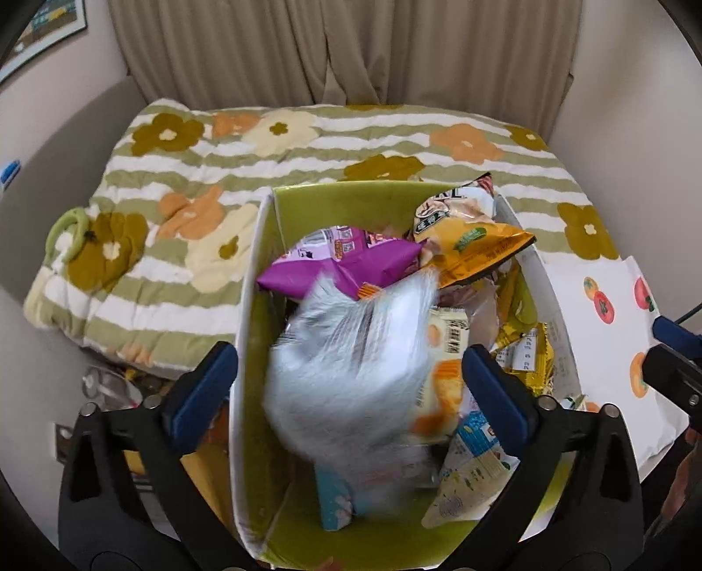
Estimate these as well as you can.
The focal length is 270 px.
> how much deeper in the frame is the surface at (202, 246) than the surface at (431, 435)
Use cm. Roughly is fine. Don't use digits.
forty-nine centimetres
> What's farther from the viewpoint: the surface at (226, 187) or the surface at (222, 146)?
the surface at (222, 146)
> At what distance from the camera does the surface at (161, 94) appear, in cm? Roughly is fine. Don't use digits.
ninety-four centimetres
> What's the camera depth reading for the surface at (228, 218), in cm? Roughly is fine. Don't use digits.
seventy-three centimetres
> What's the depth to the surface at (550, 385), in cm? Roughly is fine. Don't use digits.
seventeen centimetres
